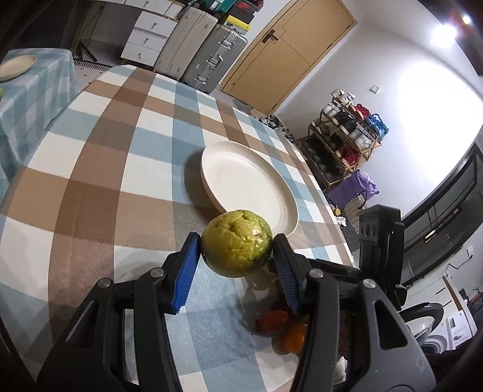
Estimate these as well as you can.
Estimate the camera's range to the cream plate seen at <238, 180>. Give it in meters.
The camera is 0.317m from the cream plate seen at <238, 180>.
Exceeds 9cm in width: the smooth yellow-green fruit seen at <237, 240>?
no
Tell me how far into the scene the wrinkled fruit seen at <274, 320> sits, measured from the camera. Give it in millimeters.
Roughly 160mm from the viewpoint.
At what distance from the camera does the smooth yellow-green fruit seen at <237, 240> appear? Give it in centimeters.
Around 10.5cm.
